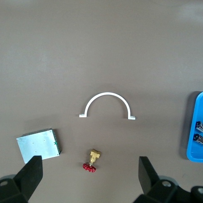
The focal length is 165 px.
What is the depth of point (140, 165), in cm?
14.0
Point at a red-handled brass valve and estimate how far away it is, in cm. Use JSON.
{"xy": [91, 160], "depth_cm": 59.5}
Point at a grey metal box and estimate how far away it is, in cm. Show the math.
Position in the image: (39, 145)
Edges: (20, 149), (57, 141)
Size in pixels = √((57 − 20)² + (149 − 141)²) = 38 px
Actual size ≈ 13.7 cm
Distance from the camera = focal length × actual size / size in pixels = 165 × 13.7 / 38 = 59.5 cm
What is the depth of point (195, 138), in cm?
60.0
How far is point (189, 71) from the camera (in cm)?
58.5
